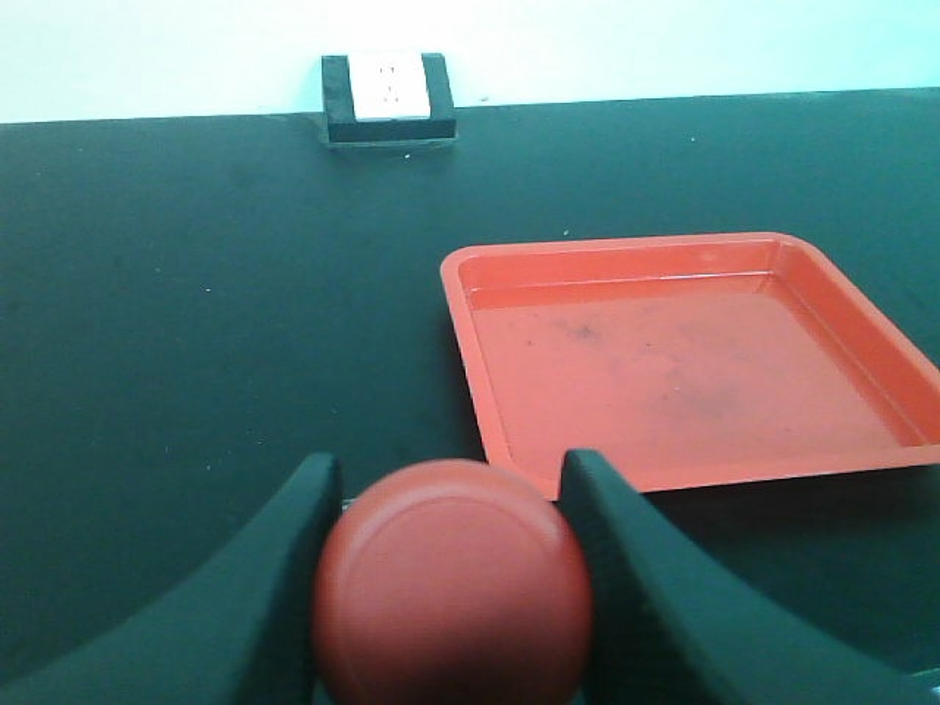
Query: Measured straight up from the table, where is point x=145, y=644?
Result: 29.5 cm
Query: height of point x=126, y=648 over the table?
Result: 29.5 cm
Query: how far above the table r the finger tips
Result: 26.5 cm
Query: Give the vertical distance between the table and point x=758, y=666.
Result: 29.8 cm
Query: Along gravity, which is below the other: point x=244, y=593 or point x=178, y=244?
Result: point x=178, y=244
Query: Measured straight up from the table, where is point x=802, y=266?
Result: 2.2 cm
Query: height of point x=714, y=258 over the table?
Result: 1.7 cm
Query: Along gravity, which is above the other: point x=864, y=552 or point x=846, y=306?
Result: point x=846, y=306
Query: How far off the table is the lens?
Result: 36.4 cm
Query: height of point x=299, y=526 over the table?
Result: 28.3 cm
